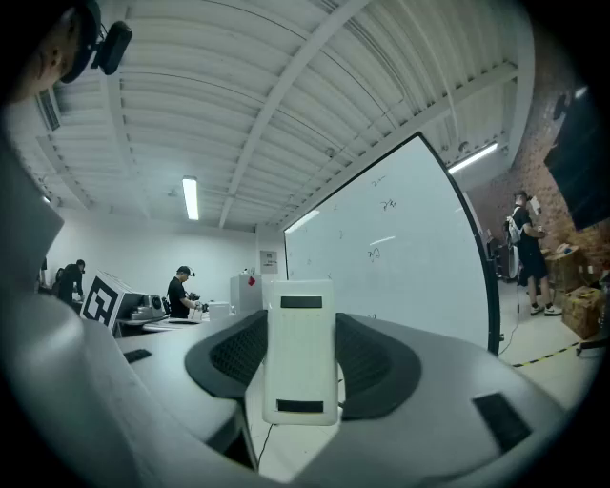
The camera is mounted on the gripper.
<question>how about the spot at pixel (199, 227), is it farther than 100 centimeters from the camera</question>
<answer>Yes.</answer>
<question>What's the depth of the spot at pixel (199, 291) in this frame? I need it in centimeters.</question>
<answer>Around 259.8 centimeters.</answer>
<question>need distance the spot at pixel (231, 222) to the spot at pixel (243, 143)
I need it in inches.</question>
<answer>Around 87.2 inches.</answer>
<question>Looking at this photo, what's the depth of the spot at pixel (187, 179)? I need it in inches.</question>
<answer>Around 53.4 inches.</answer>
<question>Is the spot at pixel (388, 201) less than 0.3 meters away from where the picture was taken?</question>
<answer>No.</answer>
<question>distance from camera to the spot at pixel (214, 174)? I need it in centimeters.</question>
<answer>Around 180.4 centimeters.</answer>
